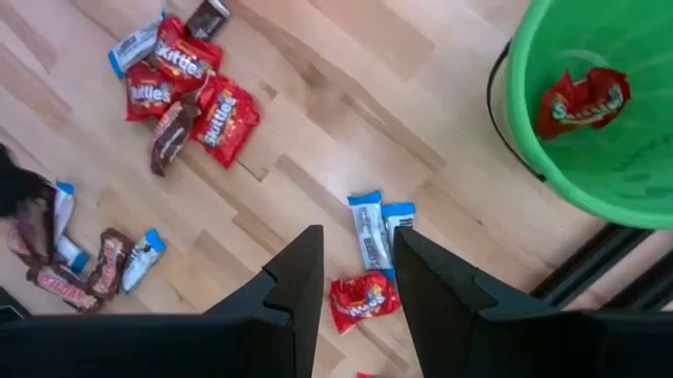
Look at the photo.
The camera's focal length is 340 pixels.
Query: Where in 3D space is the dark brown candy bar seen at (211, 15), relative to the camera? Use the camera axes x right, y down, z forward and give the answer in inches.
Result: (-5.0, -7.0, 13.8)
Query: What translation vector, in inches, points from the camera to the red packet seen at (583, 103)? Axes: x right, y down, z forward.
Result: (8.3, -2.8, 11.3)
